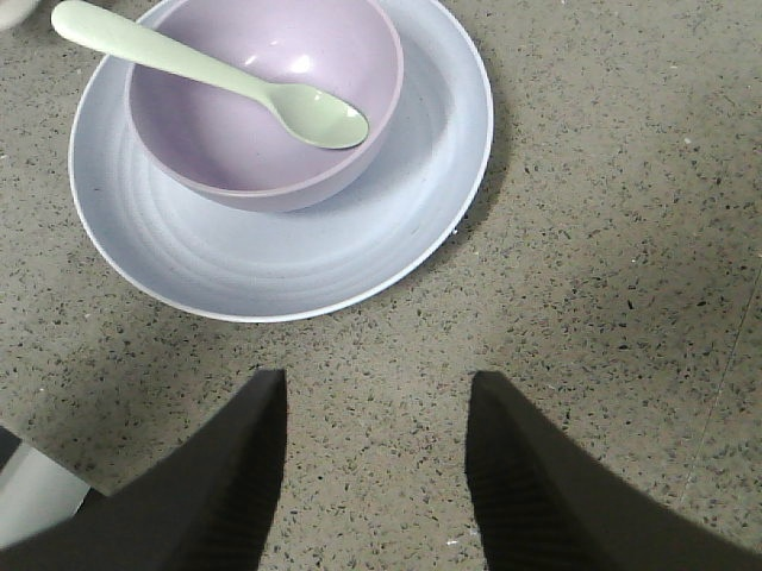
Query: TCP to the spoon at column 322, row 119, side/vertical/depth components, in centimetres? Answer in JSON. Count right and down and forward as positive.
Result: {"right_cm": -3.1, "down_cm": -3.0, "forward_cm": 23.1}
